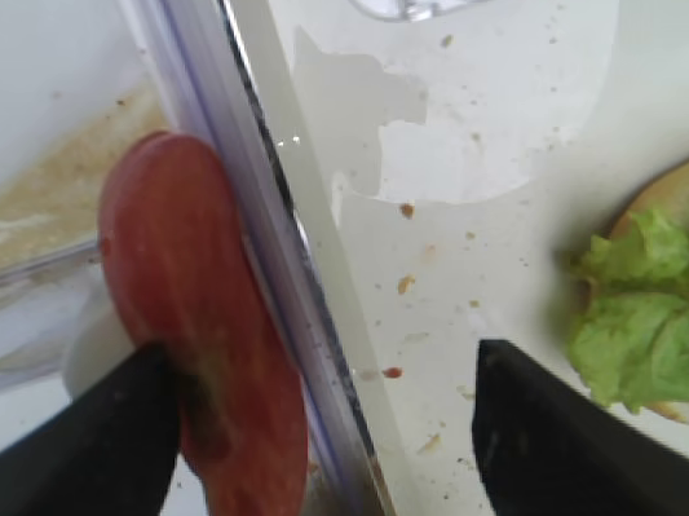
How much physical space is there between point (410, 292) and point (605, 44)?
0.274 ft

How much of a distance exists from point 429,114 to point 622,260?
6.1 cm

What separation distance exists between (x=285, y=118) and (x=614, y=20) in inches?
3.39

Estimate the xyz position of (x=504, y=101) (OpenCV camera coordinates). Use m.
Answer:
(0.042, -0.041, 0.166)

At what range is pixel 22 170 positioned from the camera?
158 mm

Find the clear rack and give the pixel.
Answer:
[283,259]

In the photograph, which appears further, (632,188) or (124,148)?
(632,188)

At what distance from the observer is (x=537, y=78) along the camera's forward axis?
164mm

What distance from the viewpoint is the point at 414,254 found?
182 mm

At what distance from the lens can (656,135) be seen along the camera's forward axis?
17.6cm

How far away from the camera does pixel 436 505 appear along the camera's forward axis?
228 mm

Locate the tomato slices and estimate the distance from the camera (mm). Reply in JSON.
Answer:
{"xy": [211, 389], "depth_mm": 121}

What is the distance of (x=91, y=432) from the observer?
0.084 meters

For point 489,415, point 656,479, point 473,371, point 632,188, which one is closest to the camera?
point 656,479

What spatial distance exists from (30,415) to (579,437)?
16.5 centimetres

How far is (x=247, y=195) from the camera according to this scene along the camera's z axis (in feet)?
0.550

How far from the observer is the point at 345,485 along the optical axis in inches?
8.51

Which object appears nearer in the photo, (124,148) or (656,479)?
(656,479)

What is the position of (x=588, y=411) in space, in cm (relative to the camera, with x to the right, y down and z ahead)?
(3.4, 2.2, 9.1)
